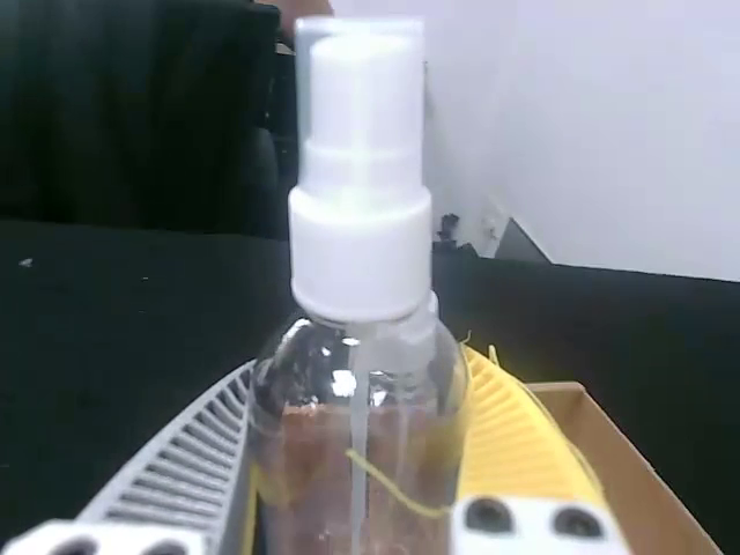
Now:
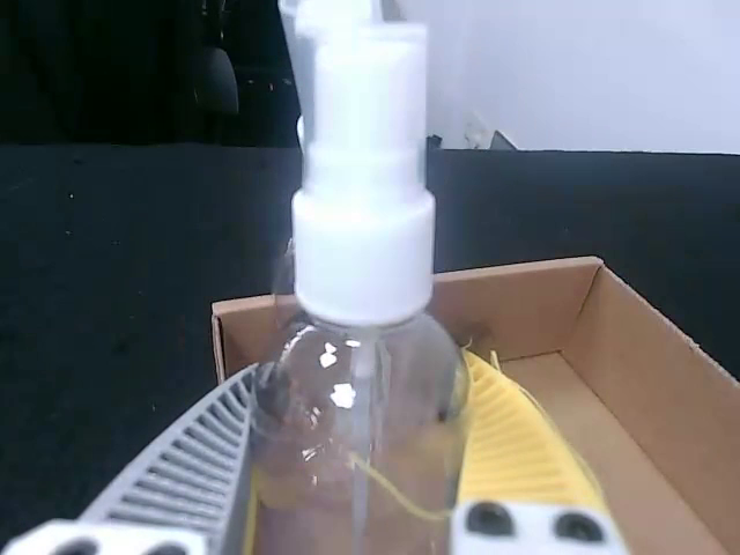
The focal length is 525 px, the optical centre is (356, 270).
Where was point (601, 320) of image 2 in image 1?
[580, 436]
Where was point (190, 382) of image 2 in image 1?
hidden
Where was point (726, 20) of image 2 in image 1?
[728, 150]
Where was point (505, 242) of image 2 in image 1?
[508, 347]
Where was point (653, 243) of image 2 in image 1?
[639, 360]
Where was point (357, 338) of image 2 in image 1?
moved
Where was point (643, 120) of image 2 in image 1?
[647, 230]
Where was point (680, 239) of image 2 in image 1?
[663, 359]
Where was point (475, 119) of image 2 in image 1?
[491, 204]
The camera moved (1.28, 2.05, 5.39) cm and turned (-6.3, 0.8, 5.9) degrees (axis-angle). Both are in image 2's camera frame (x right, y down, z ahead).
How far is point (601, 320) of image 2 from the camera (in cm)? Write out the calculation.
In image 1: (580, 436)
Lens distortion: small
Without the rotation = (580, 436) rotated by (6.3, -0.8, -5.9) degrees = (578, 351)
Parallax in y = 351 - 320 = 31 px
Pixels from centre = 351 - 270 = 81 px
Depth = (focal length * move down - pixels from centre * move ahead) / parallax = (525 * 2.05 - 81 * 5.39) / 31 = (1076.25 - 436.59) / 31 = 639.66 / 31 = 20.6 cm
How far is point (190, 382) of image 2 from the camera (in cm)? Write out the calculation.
In image 1: hidden, so can't triangulate
Estimated depth ~ 22.5 cm
